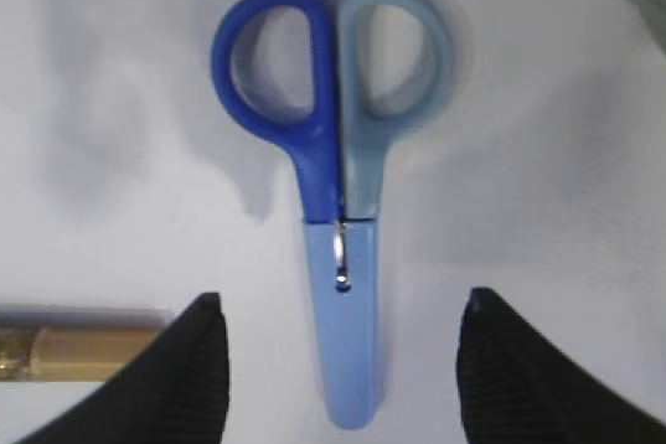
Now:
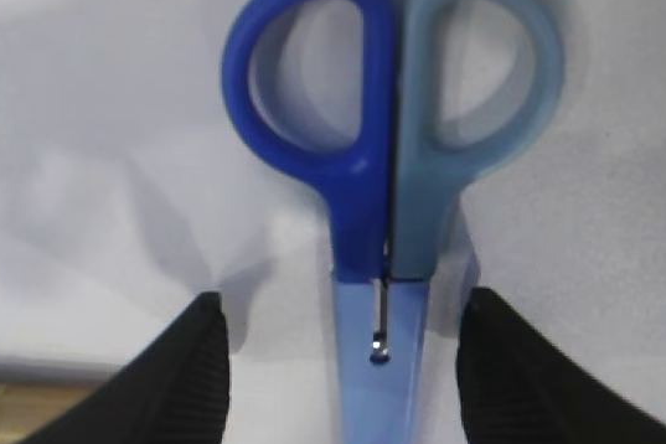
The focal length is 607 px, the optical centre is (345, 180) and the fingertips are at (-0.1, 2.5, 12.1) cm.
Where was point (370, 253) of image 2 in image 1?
[329, 199]
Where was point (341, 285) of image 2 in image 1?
[309, 226]
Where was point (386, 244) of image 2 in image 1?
[340, 192]
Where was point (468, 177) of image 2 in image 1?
[396, 137]
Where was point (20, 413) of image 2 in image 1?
[67, 347]
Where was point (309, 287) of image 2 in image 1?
[285, 232]
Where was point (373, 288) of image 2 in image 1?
[335, 230]
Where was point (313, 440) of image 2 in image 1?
[296, 370]
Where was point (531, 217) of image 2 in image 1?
[448, 170]
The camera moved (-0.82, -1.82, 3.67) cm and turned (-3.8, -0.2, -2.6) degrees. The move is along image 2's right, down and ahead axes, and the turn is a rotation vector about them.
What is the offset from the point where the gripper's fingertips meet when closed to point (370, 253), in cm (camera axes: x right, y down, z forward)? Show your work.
Same point in image 1: (329, 199)
Lens distortion: small
Corrected for the turn = (329, 199) rotated by (3.8, 0.2, 2.6) degrees = (331, 158)
Parallax in y = 158 − 253 = -95 px
Pixels from centre = 158 − 180 = -22 px
Depth = (focal length × move down − pixels from centre × move ahead) / parallax = (607 × (-1.82) − (-22) × 3.67) / (-95) = (-1104.74 − (-80.74)) / (-95) = -1024 / (-95) = 10.8 cm
Right of the camera = (x − centre x) × depth / focal length = (370 − 345) × 10.8 / 607 = 0.4 cm
Down from the camera = (y − centre y) × depth / focal length = (253 − 180) × 10.8 / 607 = 1.3 cm
From the fingertips = (right, down, depth) − fingertips = (0.4, 1.3, 10.8) − (-0.1, 2.5, 12.1) = (0.5, -1.2, -1.3) cm
Between the fingers? maybe
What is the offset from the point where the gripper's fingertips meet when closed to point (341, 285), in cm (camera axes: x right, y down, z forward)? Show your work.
Same point in image 1: (309, 226)
Lens distortion: small
Corrected for the turn = (309, 226) rotated by (3.8, 0.2, 2.6) degrees = (310, 184)
Parallax in y = 184 − 285 = -101 px
Pixels from centre = 184 − 180 = 4 px
Depth = (focal length × move down − pixels from centre × move ahead) / parallax = (607 × (-1.82) − 4 × 3.67) / (-101) = (-1104.74 − 14.68) / (-101) = -1119.42 / (-101) = 11.1 cm
Right of the camera = (x − centre x) × depth / focal length = (341 − 345) × 11.1 / 607 = -0.1 cm
Down from the camera = (y − centre y) × depth / focal length = (285 − 180) × 11.1 / 607 = 1.9 cm
From the fingertips = (right, down, depth) − fingertips = (-0.1, 1.9, 11.1) − (-0.1, 2.5, 12.1) = (0.0, -0.6, -1.0) cm
Between the fingers? maybe
